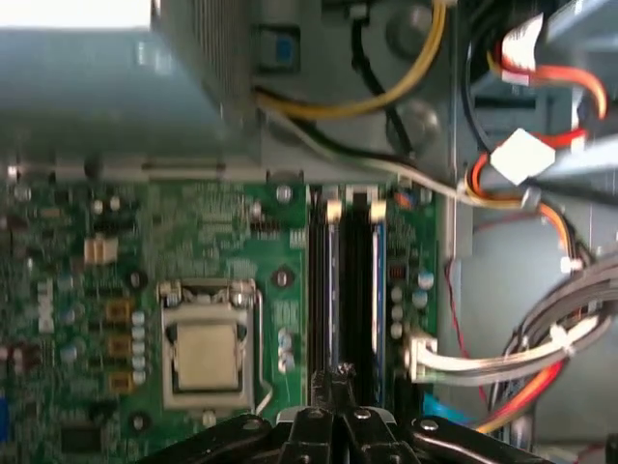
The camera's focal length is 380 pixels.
The distance between the lens and pixel 431,58 is 0.143 metres.
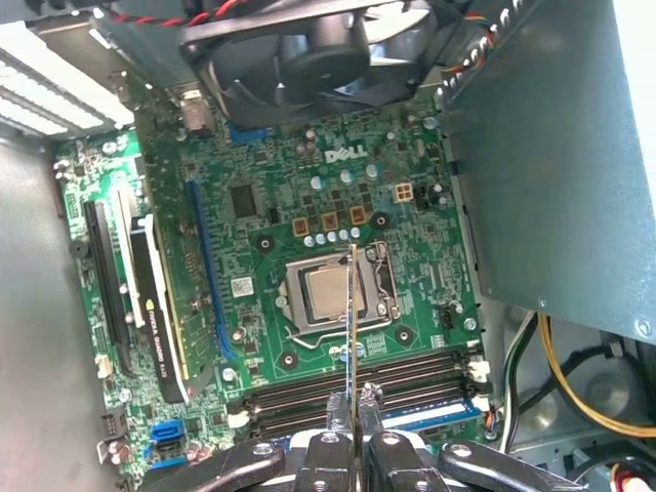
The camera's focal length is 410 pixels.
The distance between the lens and pixel 636,410 is 0.275 metres.
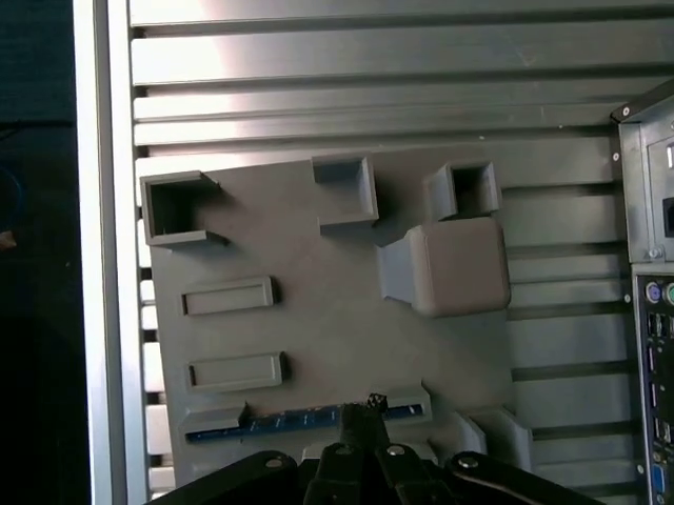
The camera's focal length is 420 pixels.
The distance between the lens and pixel 514,464 is 0.236 metres.
